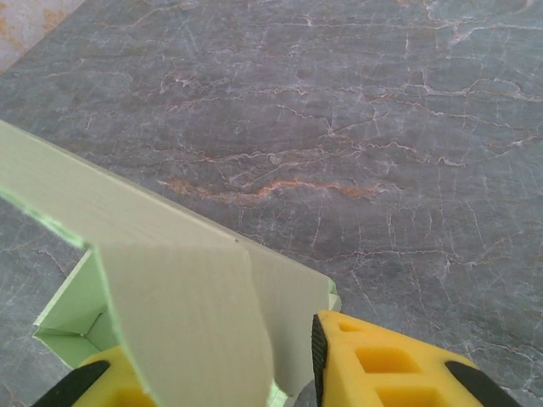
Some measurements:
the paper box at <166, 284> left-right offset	15 mm left.
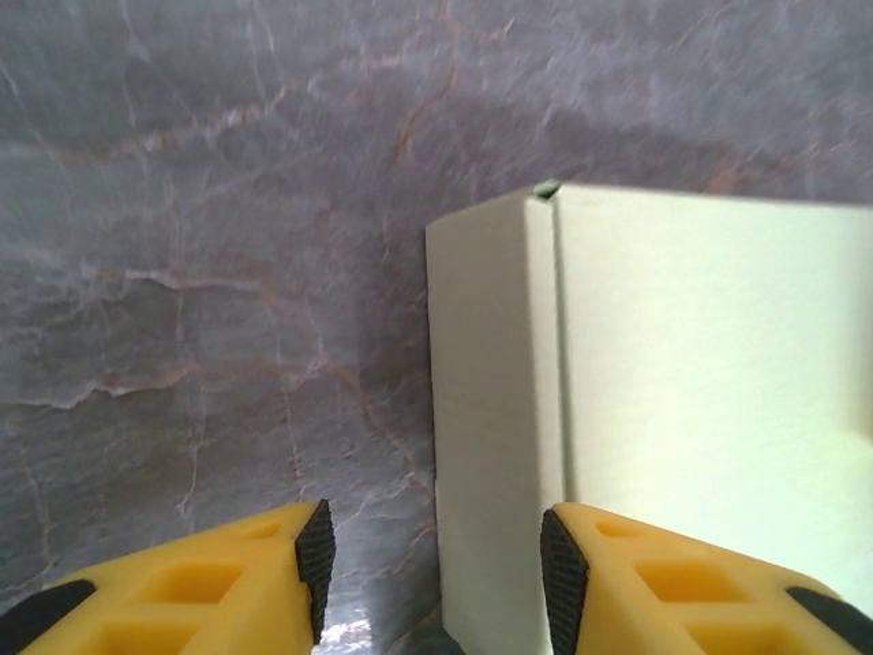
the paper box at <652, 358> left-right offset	44 mm right.
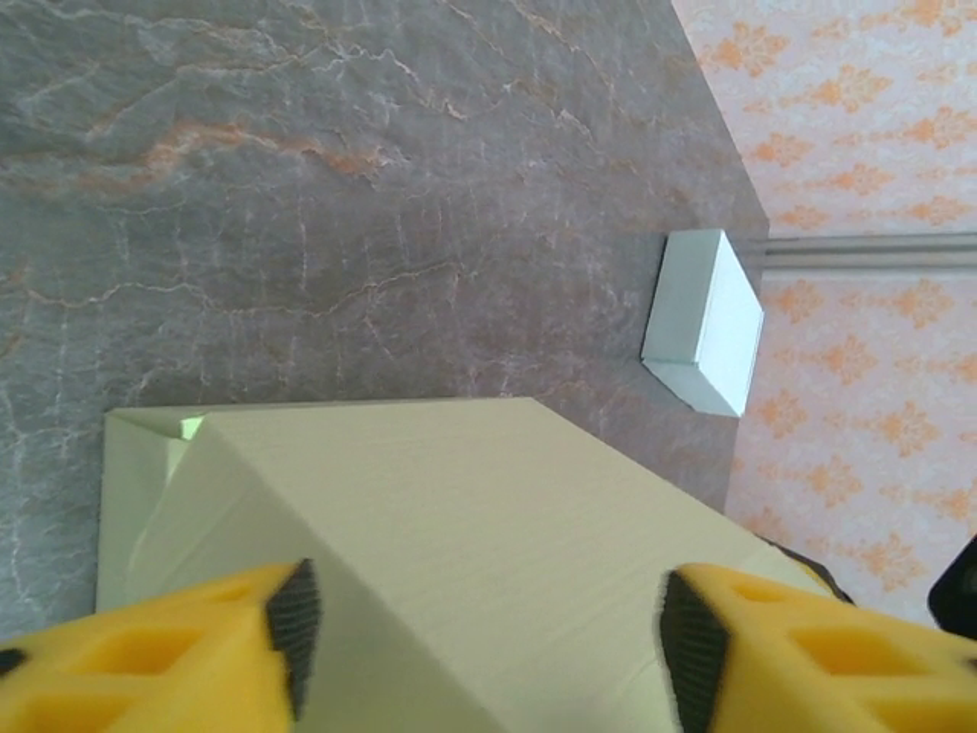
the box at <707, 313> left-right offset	152 mm right.
